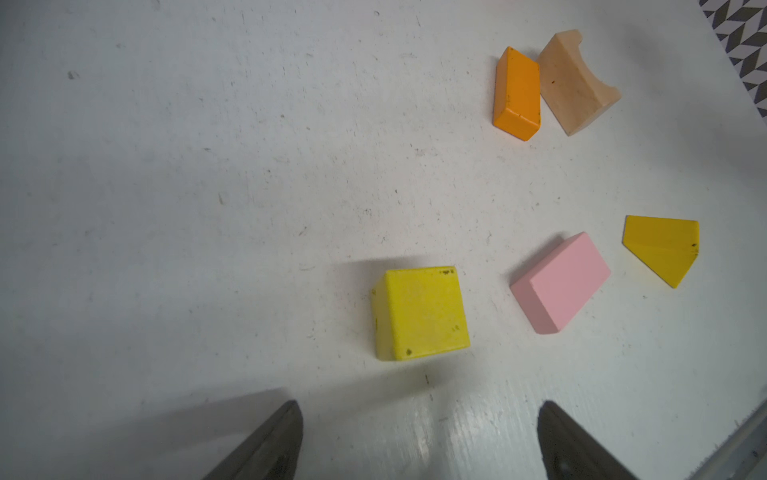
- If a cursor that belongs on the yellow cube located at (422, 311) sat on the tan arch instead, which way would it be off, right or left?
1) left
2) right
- 2
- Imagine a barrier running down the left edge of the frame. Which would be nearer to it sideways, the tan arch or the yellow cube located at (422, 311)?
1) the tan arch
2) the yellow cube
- 2
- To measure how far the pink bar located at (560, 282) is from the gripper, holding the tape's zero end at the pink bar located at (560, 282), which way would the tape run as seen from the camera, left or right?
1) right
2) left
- 2
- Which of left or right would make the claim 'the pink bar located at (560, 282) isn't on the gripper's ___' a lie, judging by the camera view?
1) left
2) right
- 2
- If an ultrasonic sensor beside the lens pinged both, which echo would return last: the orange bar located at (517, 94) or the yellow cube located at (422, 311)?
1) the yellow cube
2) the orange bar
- 2
